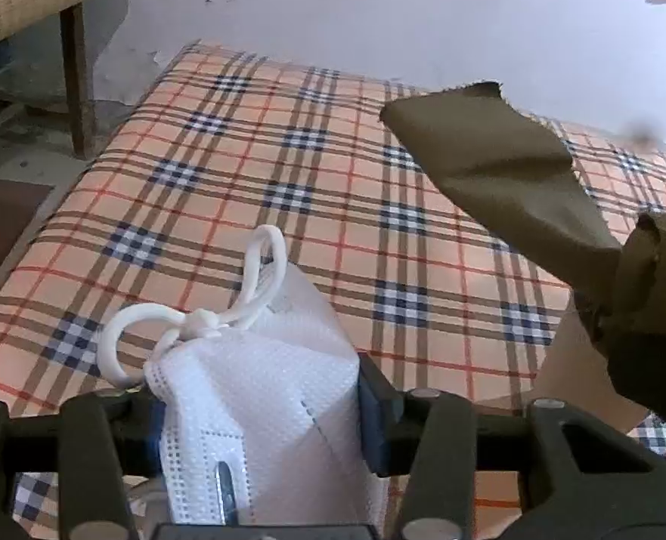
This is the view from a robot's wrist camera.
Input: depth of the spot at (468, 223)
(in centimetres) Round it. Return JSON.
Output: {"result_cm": 49}
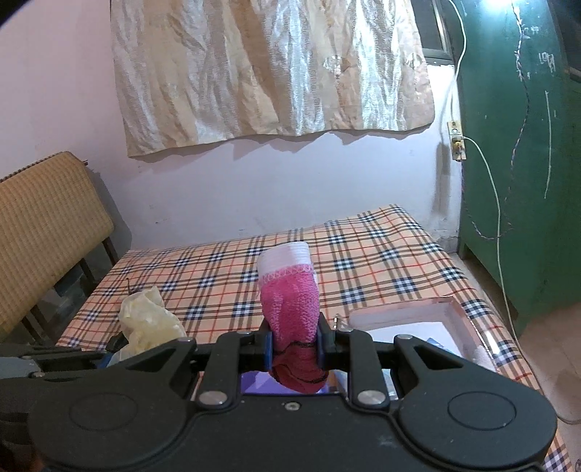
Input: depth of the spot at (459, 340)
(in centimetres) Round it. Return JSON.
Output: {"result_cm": 32}
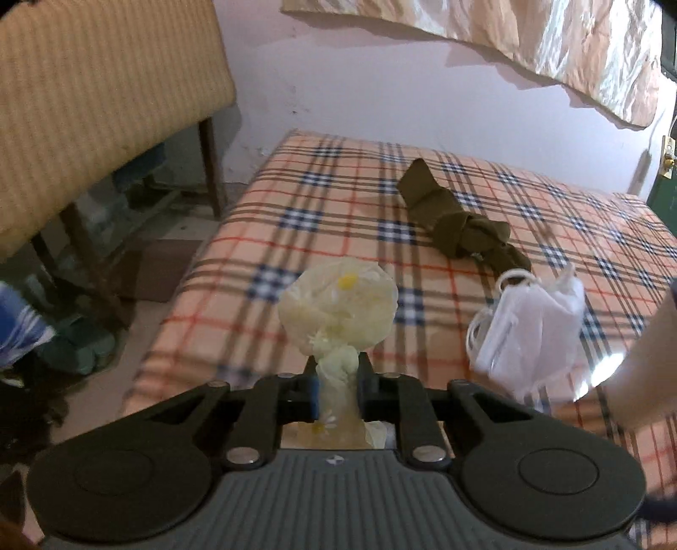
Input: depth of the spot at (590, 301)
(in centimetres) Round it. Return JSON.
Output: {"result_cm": 26}
